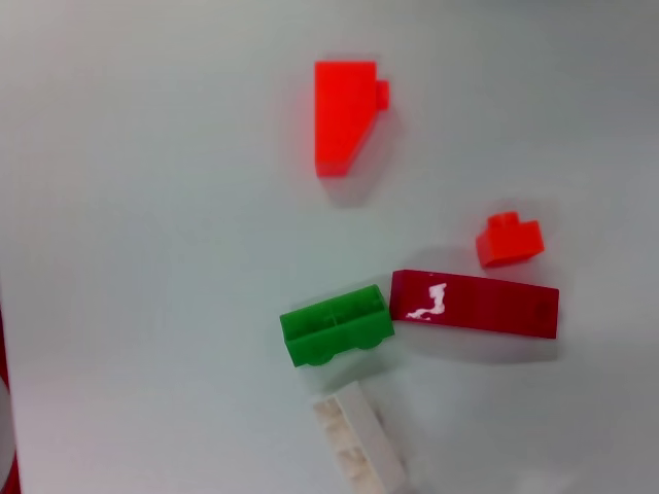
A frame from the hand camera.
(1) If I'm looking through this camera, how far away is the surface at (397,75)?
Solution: 0.203 m
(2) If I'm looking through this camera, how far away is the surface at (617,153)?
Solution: 0.198 m
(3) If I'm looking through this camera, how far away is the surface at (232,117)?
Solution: 0.200 m
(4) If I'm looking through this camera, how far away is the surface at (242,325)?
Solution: 0.190 m
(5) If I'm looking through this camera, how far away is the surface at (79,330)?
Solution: 0.190 m
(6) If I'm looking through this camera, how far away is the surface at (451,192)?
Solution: 0.197 m
